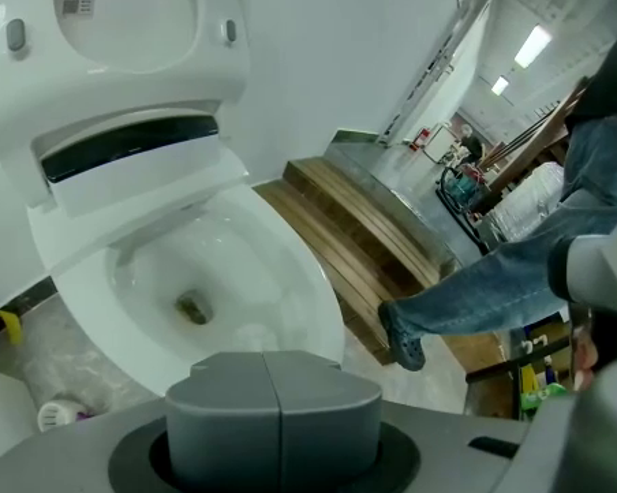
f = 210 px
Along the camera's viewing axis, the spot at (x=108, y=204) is 8.4 in out.
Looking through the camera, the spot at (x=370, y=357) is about 32.5 in away.
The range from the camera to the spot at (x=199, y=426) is 1.4 in.
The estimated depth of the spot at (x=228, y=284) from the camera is 18.1 in.
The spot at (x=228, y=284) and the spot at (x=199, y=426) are 17.9 in apart.
